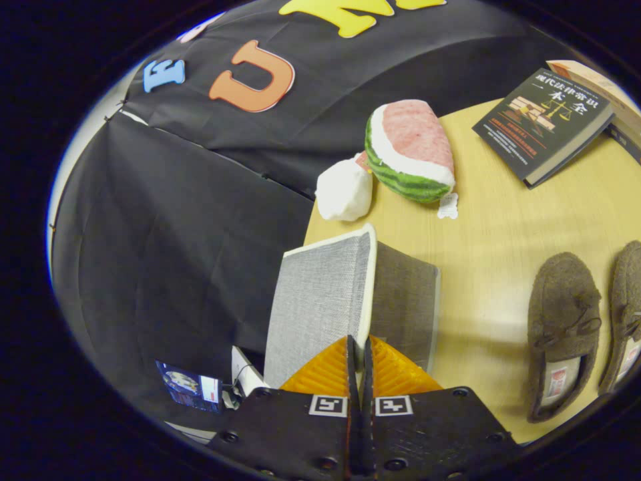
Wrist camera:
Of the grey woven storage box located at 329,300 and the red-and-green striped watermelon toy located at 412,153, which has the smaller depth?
That's the grey woven storage box.
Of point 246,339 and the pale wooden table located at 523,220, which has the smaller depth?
That's the pale wooden table located at 523,220.
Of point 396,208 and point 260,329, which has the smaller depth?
That's point 396,208.
